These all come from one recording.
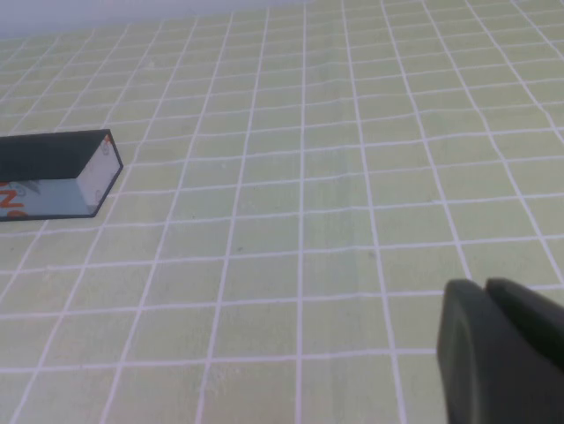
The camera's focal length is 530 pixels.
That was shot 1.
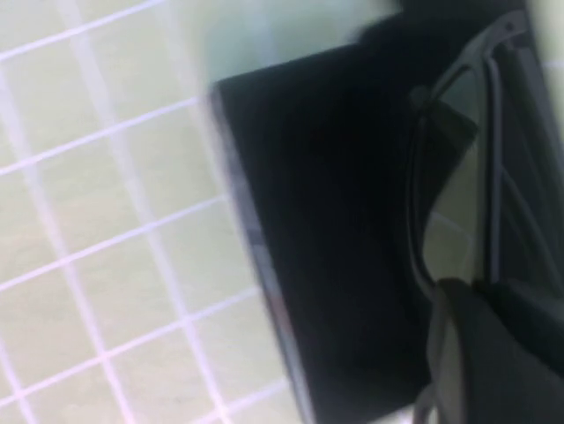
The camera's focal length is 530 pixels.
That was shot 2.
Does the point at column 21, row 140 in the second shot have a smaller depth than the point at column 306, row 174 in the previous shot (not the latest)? yep
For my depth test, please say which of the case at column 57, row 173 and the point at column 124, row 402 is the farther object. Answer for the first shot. case at column 57, row 173
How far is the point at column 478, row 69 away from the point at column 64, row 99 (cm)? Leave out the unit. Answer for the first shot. 40.6
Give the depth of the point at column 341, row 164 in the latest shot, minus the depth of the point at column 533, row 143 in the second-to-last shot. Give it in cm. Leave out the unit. -14.7
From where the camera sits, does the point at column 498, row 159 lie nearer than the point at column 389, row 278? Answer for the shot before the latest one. nope
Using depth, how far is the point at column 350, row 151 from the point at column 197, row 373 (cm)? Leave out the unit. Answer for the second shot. 12.5
